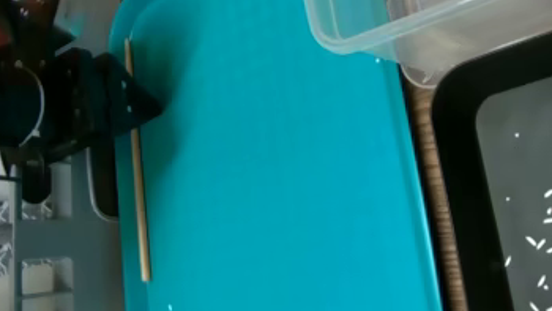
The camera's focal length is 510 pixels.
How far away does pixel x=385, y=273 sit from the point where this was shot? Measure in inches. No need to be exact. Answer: 12 inches
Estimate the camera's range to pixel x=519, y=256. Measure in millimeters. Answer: 264 millimeters
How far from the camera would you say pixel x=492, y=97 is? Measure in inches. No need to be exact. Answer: 11 inches
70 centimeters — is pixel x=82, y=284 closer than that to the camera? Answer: Yes
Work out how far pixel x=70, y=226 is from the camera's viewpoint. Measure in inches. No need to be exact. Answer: 19 inches
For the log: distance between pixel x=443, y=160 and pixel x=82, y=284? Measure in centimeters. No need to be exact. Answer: 35 centimeters
